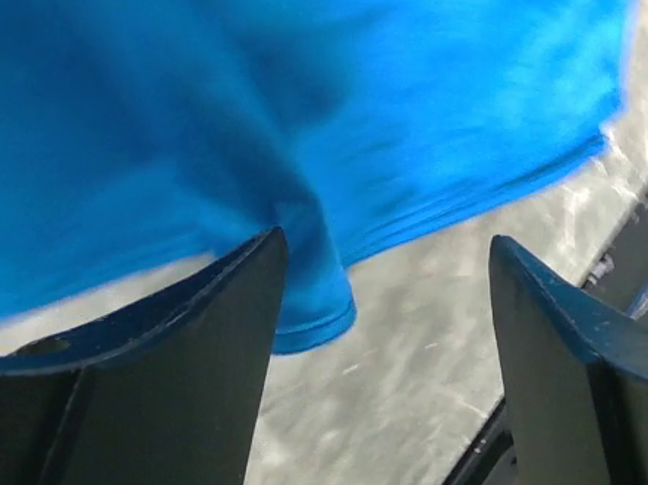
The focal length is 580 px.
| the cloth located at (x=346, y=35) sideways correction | 1.6 cm left |
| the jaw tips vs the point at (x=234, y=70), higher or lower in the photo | lower |
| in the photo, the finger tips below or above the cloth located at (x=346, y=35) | below |
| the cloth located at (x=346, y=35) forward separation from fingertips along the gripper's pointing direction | 7.6 cm |
